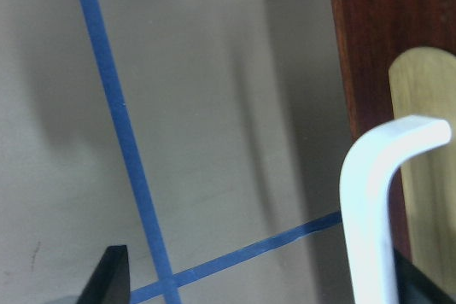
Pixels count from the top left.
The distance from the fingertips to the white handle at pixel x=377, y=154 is 67 mm.
